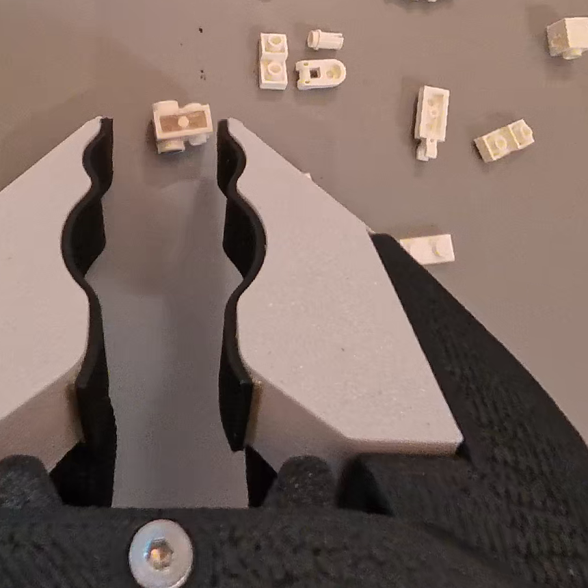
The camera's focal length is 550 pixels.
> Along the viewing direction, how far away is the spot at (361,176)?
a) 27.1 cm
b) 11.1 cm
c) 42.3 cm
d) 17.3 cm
d
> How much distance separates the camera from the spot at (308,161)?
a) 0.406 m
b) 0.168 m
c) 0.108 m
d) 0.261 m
b
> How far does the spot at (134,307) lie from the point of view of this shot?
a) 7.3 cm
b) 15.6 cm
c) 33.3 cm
b
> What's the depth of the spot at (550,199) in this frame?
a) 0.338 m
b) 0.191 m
b
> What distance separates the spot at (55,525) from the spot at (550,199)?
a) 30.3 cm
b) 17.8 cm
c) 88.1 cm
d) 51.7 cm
b
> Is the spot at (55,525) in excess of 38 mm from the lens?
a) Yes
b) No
a
